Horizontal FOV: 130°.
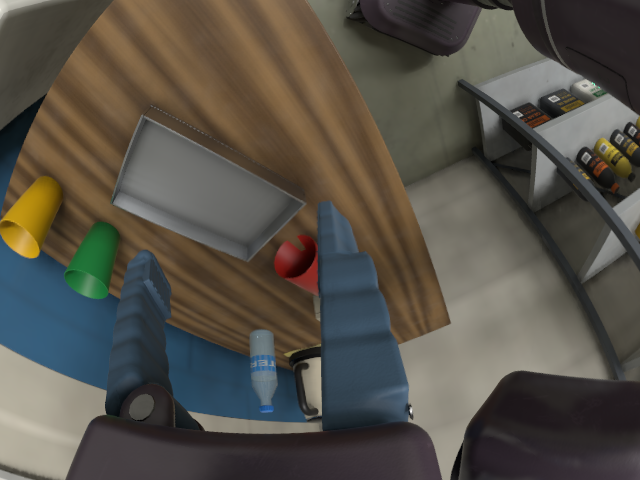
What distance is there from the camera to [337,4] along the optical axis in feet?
2.453

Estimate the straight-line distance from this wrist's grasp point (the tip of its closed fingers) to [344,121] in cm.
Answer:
16.8

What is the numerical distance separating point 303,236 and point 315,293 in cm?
10.0

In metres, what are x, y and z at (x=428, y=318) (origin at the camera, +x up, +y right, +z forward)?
(-0.238, 0.329, 0.790)

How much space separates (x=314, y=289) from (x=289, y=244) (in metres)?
0.081

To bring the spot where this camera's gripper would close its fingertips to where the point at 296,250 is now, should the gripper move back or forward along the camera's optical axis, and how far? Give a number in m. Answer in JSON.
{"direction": "forward", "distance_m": 0.265}

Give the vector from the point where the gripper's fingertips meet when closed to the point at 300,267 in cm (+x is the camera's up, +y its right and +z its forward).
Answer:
(-5.6, -3.4, 28.6)

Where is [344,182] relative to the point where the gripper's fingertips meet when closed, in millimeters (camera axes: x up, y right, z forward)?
(67, 32, 176)

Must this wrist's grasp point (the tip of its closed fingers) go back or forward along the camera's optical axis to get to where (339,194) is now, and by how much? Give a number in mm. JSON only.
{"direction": "forward", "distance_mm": 190}

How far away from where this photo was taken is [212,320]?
1.992 ft

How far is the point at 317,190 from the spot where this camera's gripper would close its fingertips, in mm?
188

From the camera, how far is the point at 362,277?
0.103 metres

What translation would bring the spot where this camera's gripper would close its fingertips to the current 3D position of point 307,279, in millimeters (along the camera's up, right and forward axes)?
(-67, -19, 213)

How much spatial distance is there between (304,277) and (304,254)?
7.7 cm

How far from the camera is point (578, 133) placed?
0.671 m

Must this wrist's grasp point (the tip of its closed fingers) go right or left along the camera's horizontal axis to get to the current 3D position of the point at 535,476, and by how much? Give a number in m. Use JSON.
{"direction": "right", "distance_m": 0.054}

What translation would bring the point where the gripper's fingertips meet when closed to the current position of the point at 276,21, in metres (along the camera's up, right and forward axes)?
(0.196, -0.042, 0.014)

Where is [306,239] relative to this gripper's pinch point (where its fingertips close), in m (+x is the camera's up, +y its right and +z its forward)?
(-0.008, -0.022, 0.242)

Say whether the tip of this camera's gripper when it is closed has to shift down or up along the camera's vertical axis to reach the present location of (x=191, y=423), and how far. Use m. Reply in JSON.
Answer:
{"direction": "down", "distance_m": 0.075}

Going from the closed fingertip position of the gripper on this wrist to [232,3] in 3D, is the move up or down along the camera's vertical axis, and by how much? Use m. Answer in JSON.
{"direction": "up", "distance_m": 0.207}
